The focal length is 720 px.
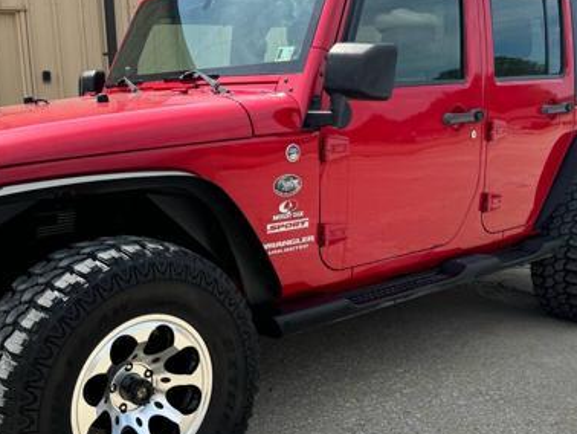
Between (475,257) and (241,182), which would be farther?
(475,257)

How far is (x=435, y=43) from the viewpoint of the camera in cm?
338

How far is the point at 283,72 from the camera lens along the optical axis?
9.42ft

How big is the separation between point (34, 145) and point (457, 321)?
9.99ft

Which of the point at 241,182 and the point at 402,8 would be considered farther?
the point at 402,8

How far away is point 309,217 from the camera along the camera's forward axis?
284 cm

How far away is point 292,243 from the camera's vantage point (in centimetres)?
280

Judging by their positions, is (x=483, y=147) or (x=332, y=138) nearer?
(x=332, y=138)

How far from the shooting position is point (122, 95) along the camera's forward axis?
321 cm

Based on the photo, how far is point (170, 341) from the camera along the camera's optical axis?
2346 mm

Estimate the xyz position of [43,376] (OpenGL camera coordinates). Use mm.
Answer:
(-706, -460, -1998)

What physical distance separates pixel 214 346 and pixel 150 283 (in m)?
0.35

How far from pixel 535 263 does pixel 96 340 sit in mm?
2947

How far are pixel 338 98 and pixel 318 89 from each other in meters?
0.09

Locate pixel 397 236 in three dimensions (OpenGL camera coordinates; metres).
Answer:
(0.48, -0.09, -3.26)

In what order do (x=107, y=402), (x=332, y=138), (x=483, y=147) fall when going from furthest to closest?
1. (x=483, y=147)
2. (x=332, y=138)
3. (x=107, y=402)

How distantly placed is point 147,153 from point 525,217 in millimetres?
2446

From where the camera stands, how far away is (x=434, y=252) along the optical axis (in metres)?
3.53

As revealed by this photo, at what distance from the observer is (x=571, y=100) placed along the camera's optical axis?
4154mm

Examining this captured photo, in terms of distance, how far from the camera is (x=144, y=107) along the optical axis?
2561mm

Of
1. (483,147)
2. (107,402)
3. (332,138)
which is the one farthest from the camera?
(483,147)

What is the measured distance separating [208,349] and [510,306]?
2902mm

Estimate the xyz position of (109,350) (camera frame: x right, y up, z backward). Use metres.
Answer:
(-0.56, -0.41, -2.17)
